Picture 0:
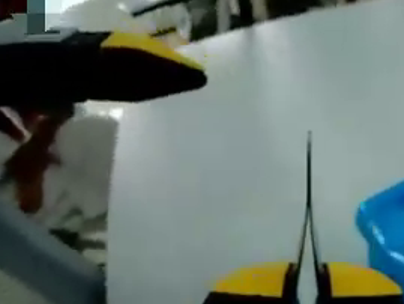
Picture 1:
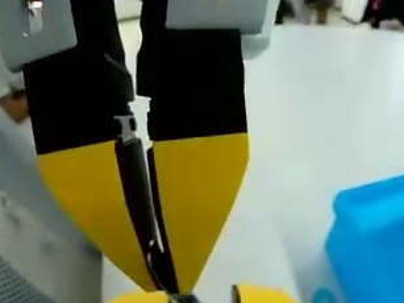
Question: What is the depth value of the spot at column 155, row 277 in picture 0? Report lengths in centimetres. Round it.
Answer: 21

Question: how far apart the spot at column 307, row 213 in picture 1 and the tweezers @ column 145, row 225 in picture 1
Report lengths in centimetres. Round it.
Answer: 19

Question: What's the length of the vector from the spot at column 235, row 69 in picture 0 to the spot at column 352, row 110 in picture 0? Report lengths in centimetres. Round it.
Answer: 22

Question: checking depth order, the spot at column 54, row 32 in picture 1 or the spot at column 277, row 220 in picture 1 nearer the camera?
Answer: spot at column 54, row 32 in picture 1

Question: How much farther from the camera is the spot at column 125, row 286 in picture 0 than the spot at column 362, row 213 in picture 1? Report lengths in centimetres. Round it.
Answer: 4

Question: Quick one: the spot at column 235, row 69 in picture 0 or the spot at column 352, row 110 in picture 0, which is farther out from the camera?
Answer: spot at column 235, row 69 in picture 0

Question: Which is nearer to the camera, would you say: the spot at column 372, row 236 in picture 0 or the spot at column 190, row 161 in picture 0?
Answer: spot at column 372, row 236 in picture 0

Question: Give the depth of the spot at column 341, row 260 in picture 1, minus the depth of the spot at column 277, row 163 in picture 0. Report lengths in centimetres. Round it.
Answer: -10

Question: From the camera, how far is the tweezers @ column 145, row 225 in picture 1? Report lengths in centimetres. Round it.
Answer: 7

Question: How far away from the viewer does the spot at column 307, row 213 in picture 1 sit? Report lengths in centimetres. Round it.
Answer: 22

